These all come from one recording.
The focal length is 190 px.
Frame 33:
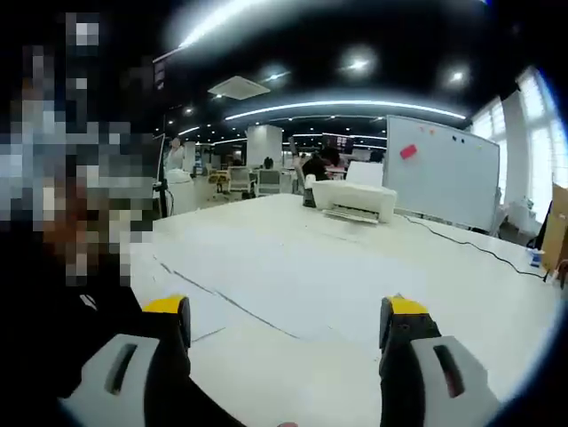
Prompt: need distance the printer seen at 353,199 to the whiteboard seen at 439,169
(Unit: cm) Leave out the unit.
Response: 63.9

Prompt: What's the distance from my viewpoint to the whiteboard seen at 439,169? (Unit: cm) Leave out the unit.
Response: 81.8

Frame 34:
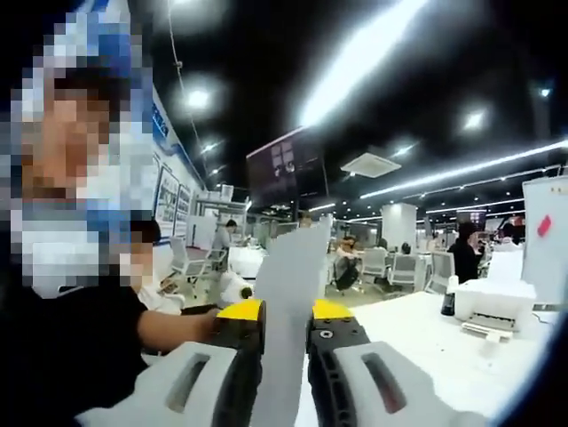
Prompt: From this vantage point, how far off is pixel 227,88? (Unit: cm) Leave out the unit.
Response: 200.0

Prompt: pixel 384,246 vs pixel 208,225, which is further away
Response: pixel 208,225

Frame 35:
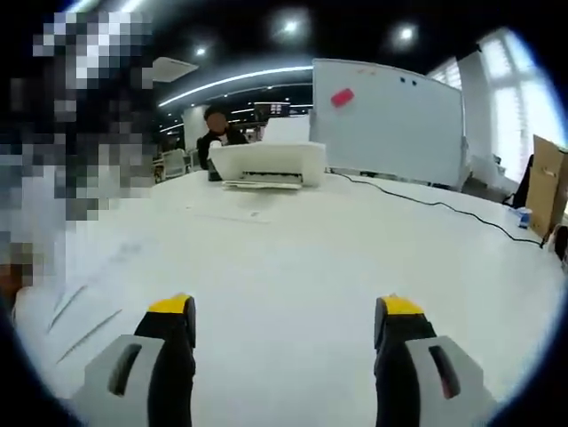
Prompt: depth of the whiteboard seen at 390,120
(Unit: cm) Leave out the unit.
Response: 71.9

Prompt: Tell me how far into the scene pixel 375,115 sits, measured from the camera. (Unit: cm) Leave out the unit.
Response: 73.3

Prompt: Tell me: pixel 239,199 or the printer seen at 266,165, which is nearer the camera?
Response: pixel 239,199

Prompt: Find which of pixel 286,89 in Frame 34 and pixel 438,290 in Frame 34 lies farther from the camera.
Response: pixel 286,89 in Frame 34

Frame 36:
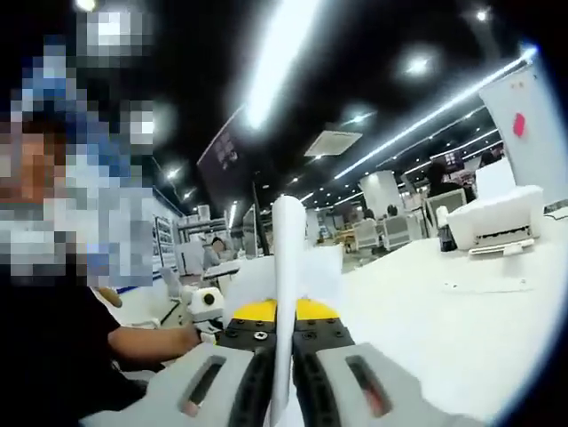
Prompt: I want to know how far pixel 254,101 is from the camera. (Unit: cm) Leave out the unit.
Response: 200.7

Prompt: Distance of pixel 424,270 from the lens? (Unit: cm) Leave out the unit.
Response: 45.5

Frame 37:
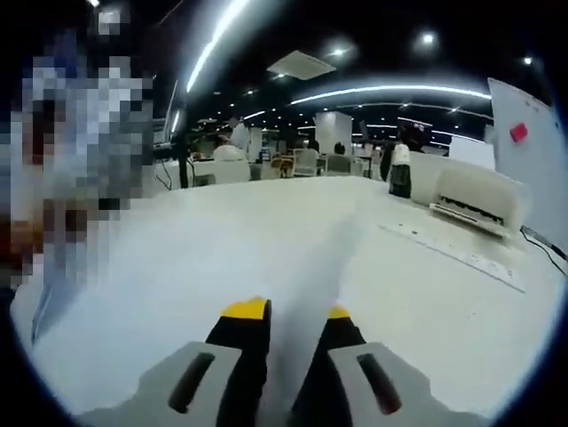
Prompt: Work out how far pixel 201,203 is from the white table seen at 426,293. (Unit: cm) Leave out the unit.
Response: 39.6

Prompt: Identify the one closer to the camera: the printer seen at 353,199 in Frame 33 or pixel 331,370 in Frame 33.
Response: pixel 331,370 in Frame 33

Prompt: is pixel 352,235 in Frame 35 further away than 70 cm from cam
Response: no

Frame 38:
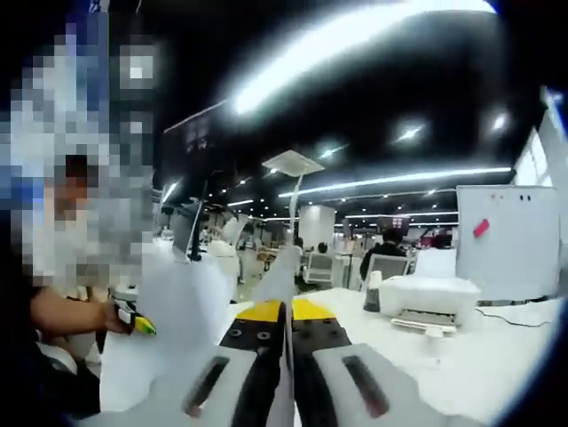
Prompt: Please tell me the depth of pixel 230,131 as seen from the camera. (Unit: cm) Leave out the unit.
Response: 70.4

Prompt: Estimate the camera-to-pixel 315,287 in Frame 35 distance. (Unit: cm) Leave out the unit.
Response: 19.9

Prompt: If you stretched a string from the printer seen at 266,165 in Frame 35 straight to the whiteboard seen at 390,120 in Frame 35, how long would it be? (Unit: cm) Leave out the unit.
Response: 65.2

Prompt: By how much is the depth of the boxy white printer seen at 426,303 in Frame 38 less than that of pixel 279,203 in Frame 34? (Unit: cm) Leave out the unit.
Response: 51.6

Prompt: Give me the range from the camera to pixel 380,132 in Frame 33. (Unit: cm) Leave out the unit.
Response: 491.1

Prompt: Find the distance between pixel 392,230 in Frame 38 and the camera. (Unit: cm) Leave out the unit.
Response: 179.7

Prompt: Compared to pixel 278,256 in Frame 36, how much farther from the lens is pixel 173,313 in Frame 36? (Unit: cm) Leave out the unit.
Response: 234.6

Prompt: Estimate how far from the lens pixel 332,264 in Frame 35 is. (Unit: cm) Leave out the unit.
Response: 23.8

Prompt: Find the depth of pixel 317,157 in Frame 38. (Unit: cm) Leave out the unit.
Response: 327.2

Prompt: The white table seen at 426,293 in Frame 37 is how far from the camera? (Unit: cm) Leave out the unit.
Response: 12.2

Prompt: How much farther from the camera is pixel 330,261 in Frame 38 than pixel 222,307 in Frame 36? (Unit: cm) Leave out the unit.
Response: 271.6

